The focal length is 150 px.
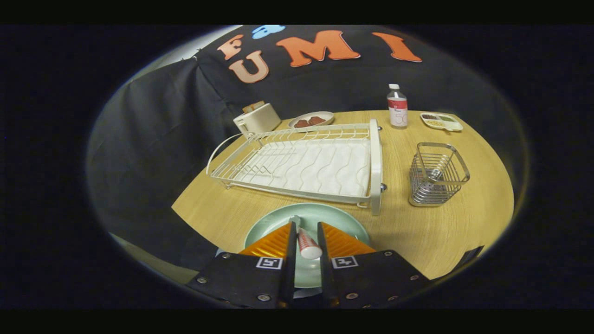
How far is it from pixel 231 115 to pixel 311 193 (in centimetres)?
99.1

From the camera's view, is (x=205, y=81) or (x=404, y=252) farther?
(x=205, y=81)

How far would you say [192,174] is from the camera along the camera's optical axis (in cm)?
89.2

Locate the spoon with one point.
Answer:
(308,244)

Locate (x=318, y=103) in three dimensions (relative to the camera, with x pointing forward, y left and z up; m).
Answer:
(0.677, -0.110, 0.430)

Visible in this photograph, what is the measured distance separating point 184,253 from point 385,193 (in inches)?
53.13

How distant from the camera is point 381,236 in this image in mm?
200

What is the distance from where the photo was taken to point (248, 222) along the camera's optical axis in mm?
311

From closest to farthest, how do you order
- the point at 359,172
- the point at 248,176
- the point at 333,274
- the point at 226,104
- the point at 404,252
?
the point at 333,274 → the point at 404,252 → the point at 359,172 → the point at 248,176 → the point at 226,104

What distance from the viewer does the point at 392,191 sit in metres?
0.243

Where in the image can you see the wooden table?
(435, 236)

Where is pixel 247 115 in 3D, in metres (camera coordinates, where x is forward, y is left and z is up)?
(0.591, 0.230, 0.324)

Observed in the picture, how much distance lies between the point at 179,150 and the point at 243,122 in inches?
24.13

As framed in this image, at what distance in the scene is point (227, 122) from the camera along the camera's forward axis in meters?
0.931

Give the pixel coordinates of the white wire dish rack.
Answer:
[297,162]

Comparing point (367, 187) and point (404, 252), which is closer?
point (404, 252)

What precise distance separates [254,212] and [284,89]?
26.89 inches

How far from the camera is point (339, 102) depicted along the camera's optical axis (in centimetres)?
62.8

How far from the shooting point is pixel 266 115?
678mm

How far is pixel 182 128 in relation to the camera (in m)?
0.737
